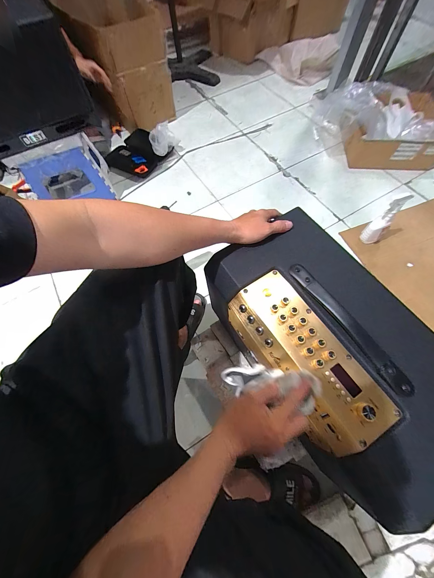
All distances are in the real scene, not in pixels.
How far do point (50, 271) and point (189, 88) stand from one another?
1938mm

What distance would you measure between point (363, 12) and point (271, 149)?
0.714m

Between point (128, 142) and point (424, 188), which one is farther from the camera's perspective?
point (128, 142)

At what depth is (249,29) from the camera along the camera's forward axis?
170.3cm

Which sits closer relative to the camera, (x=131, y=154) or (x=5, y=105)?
(x=5, y=105)

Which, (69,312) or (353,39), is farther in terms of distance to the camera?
(353,39)

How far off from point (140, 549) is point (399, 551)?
0.618 m

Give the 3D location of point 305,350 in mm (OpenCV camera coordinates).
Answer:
(143, 100, 363)

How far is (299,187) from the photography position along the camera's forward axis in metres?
1.103

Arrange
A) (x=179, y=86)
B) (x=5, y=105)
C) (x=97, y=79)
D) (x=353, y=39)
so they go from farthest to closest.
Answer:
(x=179, y=86) → (x=353, y=39) → (x=97, y=79) → (x=5, y=105)

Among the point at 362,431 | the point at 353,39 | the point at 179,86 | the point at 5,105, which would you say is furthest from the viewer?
the point at 179,86

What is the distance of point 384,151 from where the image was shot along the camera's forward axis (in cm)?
107.8

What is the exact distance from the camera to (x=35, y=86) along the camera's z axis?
0.883m

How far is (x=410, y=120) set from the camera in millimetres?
1141

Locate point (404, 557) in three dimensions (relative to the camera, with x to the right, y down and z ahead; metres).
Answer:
(0.400, 0.574, 0.479)

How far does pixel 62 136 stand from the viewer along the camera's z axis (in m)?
0.835

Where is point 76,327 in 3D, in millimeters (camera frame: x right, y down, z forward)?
(-208, 58, 333)

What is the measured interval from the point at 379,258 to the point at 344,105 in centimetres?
87.9

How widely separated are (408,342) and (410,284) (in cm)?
68.5

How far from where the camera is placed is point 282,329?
1.233ft

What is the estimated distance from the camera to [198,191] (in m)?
1.119

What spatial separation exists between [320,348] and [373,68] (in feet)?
5.974

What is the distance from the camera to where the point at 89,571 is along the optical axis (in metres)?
0.216
